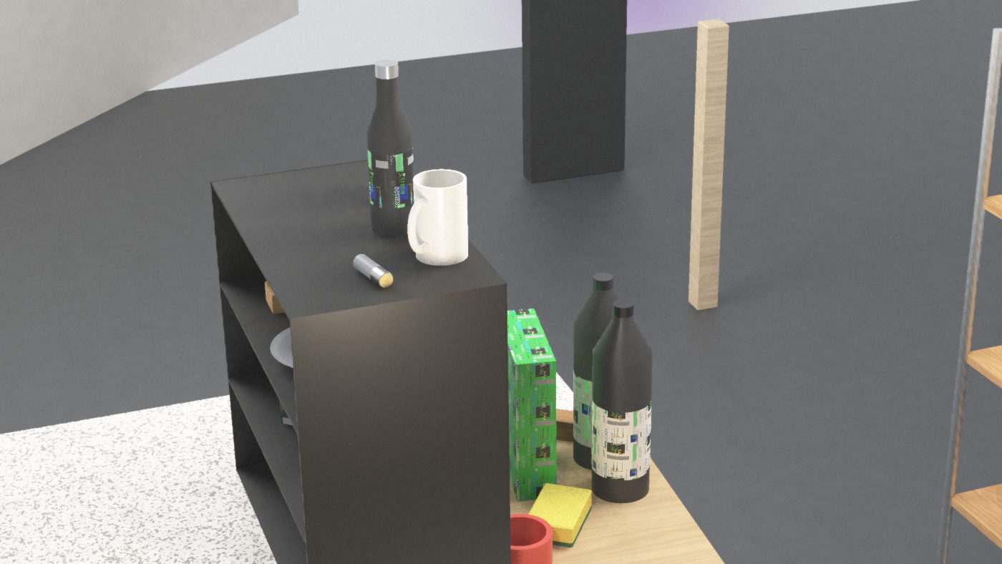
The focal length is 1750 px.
Operator: depth from camera for the mug near [439, 217]
I need it in centimetres. Just the number.
Robot: 222
Operator: The sponge near [563, 511] or the battery near [373, 270]: which one is farther away from the camera?
Robot: sponge
Operator: Give me the range from the camera to pixel [223, 222]. I need it in centimetres. Just the number.
Robot: 256
Operator: What is the distance between pixel [655, 440] and the battery near [373, 270], measured point to point in centimetres? Just the number.
Robot: 223
Operator: Give me the range from the camera to pixel [417, 376]. I need it in centimetres. Just the number.
Robot: 220
Operator: how much farther is pixel [615, 285] compared to pixel [448, 242]
I need it in centimetres. Just the number.
Robot: 291
Operator: closer to camera: pixel [655, 440] or pixel [386, 250]?
Robot: pixel [386, 250]
Operator: Depth estimate for pixel [53, 556], please. I need it in centimetres. Just the number.
Robot: 252
